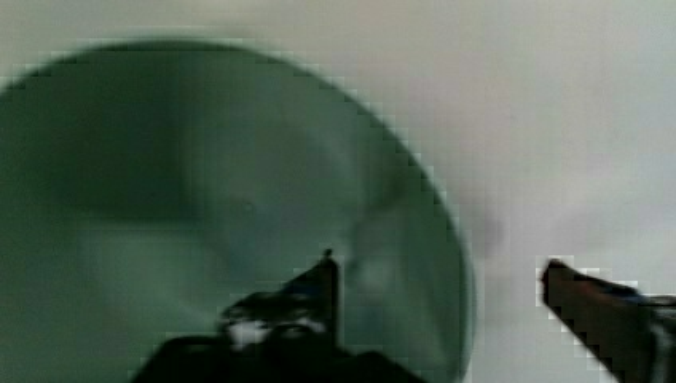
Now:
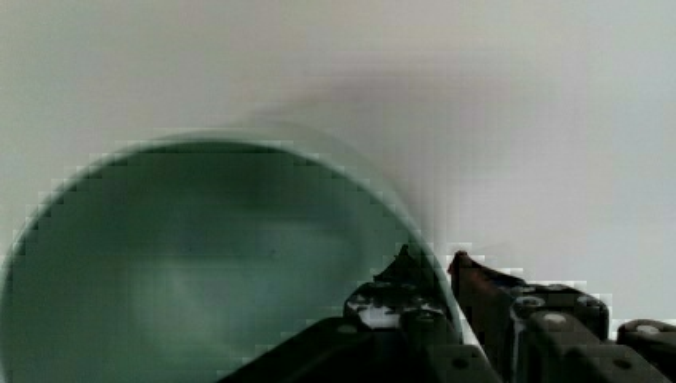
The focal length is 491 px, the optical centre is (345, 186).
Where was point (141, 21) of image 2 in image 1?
out of view
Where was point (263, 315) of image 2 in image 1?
out of view
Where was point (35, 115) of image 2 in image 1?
out of view
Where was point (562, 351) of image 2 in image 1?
on the gripper
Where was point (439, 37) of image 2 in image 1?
out of view
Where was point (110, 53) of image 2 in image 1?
out of view
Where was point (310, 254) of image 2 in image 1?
out of view
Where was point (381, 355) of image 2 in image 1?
on the gripper
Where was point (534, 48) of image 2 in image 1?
out of view
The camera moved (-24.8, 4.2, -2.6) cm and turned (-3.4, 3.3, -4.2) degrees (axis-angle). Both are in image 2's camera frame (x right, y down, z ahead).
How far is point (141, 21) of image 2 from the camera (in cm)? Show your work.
Same point in image 1: out of view, so can't triangulate
Estimated depth: about 20.4 cm
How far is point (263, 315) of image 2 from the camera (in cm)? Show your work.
Same point in image 1: out of view, so can't triangulate
Estimated depth: about 20.5 cm
